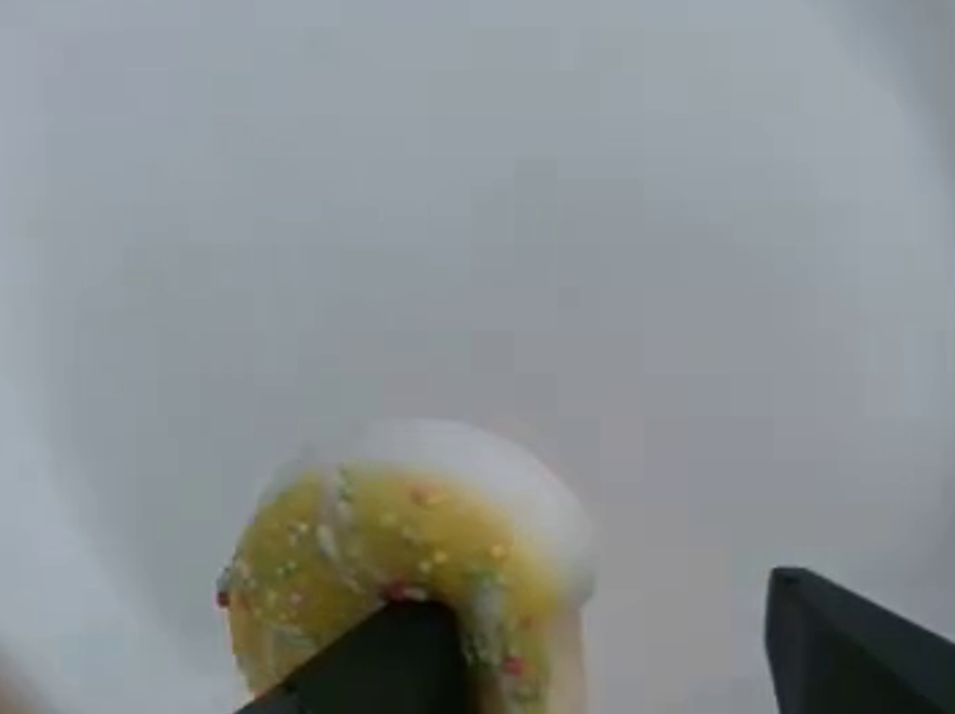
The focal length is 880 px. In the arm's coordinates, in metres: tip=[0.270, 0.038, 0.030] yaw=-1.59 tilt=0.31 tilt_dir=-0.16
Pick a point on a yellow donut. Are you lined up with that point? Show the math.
Yellow donut: pixel (412, 534)
Going straight down, the gripper lands at: (607, 568)
Offset right in the picture ≈ -0.026 m
Offset up in the picture ≈ 0.012 m
Picture right, in the arm's axes = (cos(yaw), sin(yaw)) = (cos(-1.59), sin(-1.59)) = (-0.019, -1.000)
Picture up, in the arm's axes = (-sin(yaw), cos(yaw)) = (1.000, -0.019)
Move = offset right · picture right + offset up · picture up = -0.026 · (-0.019, -1.000) + 0.012 · (1.000, -0.019) = (0.012, 0.026) m
Goal = tip + move = (0.270, 0.038) + (0.012, 0.026) = (0.282, 0.064) m
Distance to move = √(0.012² + 0.026²) = 0.029 m
Lined up (within 0.02 m)? 0.029 ≥ 0.02, so no
